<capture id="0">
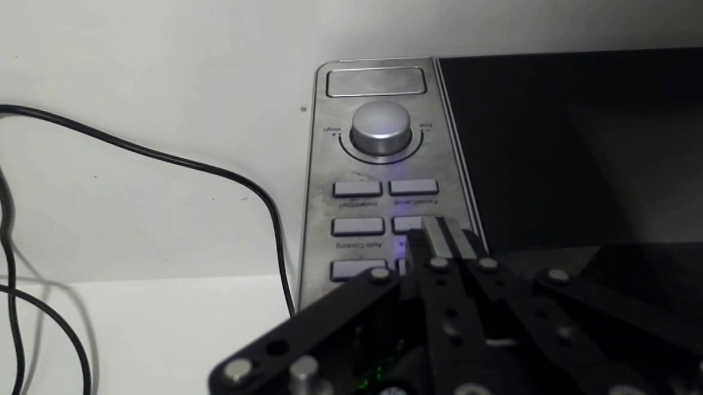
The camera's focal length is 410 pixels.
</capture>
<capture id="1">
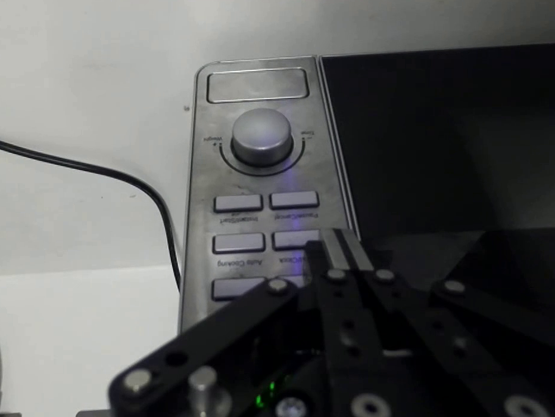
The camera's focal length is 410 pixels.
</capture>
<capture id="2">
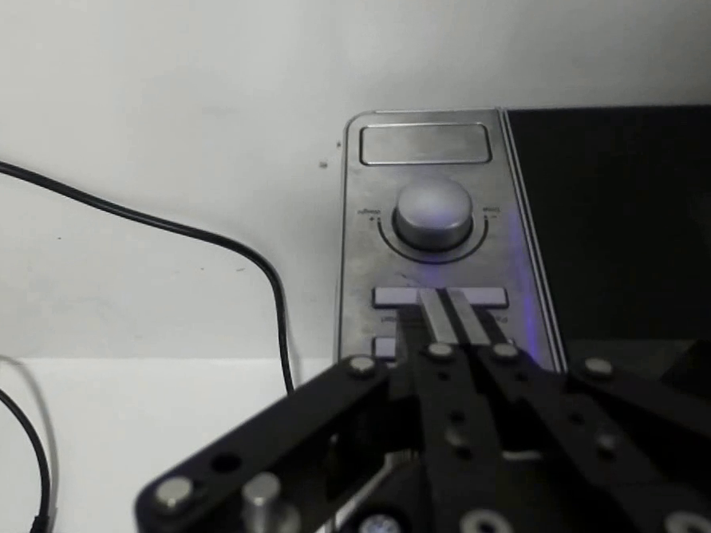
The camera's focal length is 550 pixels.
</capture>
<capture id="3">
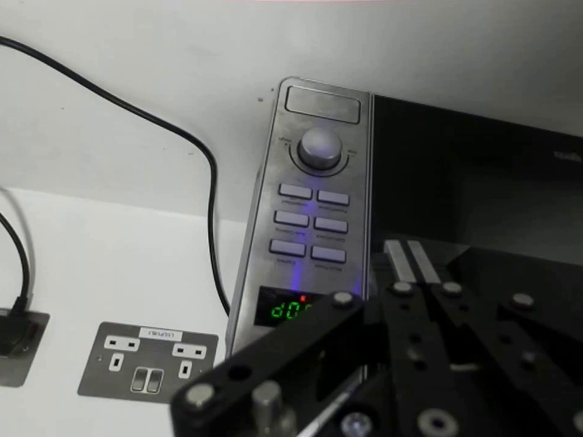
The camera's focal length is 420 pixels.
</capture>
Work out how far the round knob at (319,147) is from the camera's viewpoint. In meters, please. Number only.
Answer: 0.295
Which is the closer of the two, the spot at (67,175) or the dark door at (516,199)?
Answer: dark door at (516,199)
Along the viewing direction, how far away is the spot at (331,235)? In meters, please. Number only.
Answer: 0.276
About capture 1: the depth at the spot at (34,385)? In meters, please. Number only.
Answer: 0.439
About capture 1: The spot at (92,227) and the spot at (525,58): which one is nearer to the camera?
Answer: spot at (525,58)
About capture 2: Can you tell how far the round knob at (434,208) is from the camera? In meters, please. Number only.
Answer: 0.220
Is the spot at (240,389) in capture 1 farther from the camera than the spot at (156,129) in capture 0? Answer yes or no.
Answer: No
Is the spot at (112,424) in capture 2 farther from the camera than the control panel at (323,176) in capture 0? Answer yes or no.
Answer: Yes
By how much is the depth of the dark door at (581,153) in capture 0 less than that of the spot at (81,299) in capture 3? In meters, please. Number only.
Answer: 0.335
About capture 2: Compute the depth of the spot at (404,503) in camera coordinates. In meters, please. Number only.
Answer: 0.083
